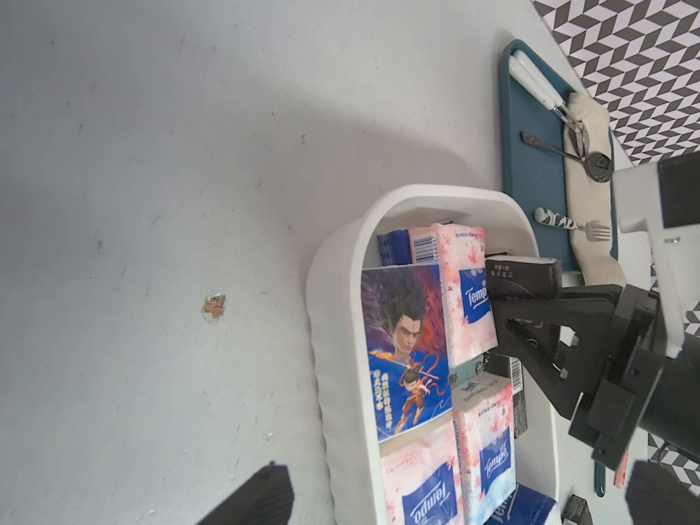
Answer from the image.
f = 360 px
(1) Report the depth value at the blue tray located at column 531, row 159.
Solution: Somewhere near 35.0cm.
(2) Is the spot at pixel column 195, row 247 less than 10cm away from where the picture was taken?
Solution: No.
(3) Please compare the black packet located at column 523, row 272 and the white storage box located at column 338, row 282 and say which is nearer to the camera.
Solution: The white storage box is in front.
(4) need distance the white storage box located at column 338, row 282 to the black packet located at column 523, row 272
Solution: About 12.3cm apart.
(5) Is distance camera to the spot at pixel column 650, row 399 smaller than 30cm?
Solution: Yes.
